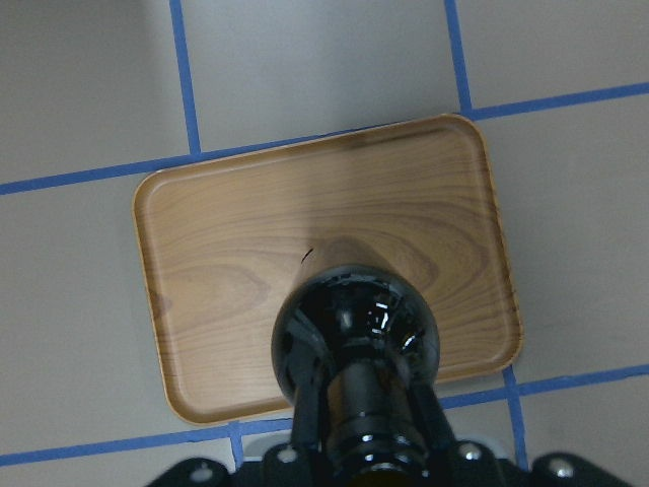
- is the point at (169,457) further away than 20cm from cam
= yes
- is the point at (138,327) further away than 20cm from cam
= yes
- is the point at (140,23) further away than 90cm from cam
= no
